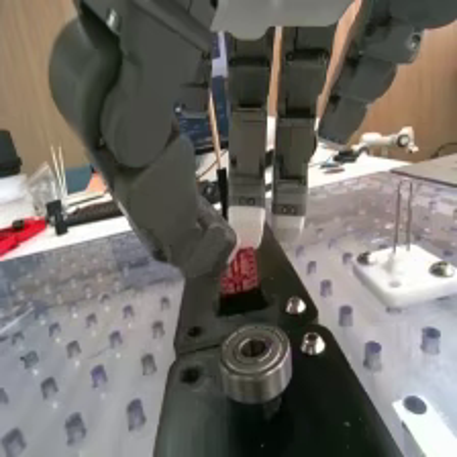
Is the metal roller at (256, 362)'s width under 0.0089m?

No.

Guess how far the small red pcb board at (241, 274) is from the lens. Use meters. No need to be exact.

About 0.15m.

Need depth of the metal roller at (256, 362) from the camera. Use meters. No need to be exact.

About 0.09m.

